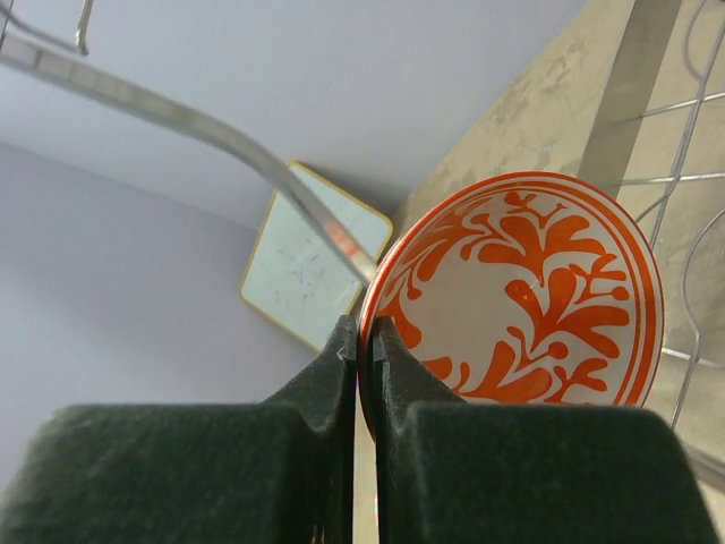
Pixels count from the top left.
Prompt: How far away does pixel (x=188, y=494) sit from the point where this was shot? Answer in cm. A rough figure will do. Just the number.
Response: 3

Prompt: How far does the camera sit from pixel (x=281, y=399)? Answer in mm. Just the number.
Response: 80

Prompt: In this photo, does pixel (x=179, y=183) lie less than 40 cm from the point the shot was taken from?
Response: No.

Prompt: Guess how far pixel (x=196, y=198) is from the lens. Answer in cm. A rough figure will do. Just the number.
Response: 86

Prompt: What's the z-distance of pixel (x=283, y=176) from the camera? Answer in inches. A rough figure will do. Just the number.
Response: 8

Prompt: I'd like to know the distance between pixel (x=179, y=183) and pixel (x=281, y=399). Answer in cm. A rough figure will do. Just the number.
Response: 83

